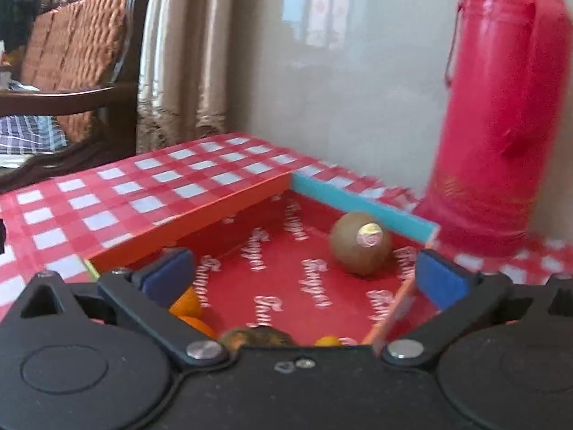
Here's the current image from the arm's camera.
If the brownish fruit @ <359, 239> were turned to face toward the small orange @ <191, 309>, which way would it face in the image, right or left?

left

Were the photo printed and hung upside down on a wall, which of the brownish fruit @ <359, 239> or the small orange @ <191, 309> would be seen nearer the floor?

the brownish fruit

